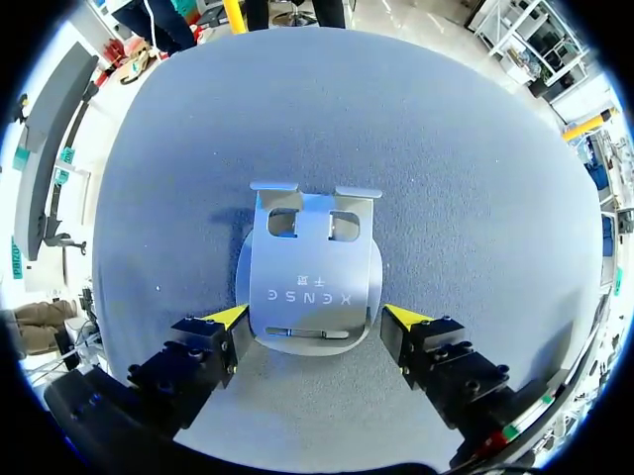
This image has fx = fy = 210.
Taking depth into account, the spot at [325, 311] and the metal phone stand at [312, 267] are 22mm apart.
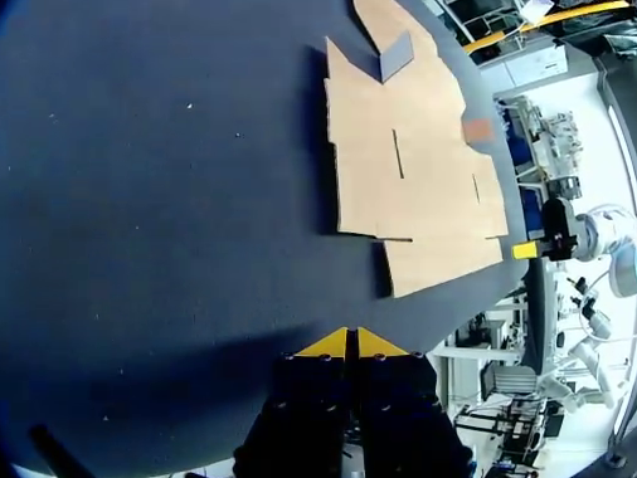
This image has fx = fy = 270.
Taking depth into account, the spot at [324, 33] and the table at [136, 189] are 176mm apart.
